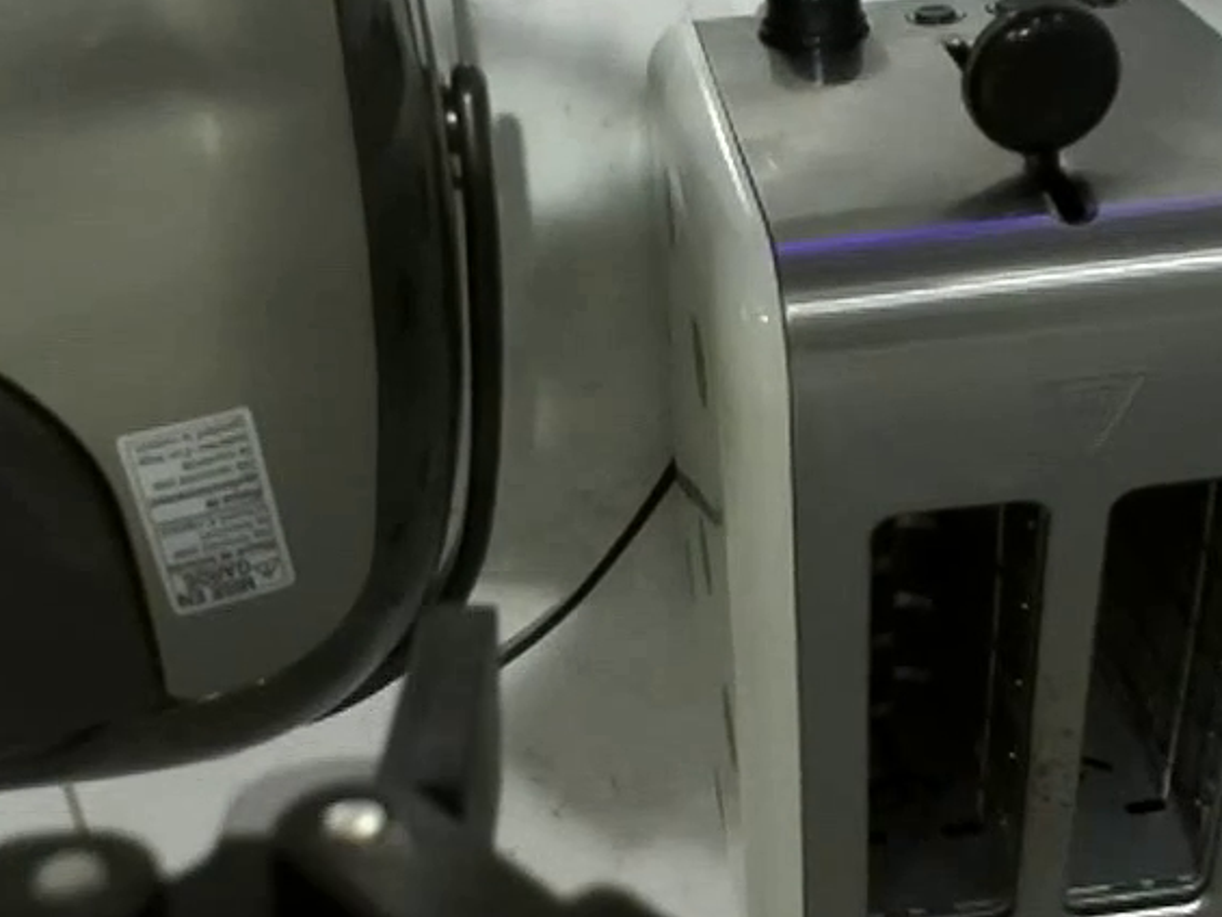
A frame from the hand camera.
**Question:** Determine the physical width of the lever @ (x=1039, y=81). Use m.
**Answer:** That'd be about 0.032 meters.

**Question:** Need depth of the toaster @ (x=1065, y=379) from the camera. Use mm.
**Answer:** Close to 331 millimeters.

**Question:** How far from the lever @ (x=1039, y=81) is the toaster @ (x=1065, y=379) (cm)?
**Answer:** Straight line: 6.2 centimeters.

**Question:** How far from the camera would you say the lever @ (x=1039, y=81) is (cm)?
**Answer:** 32.7 centimeters or so.

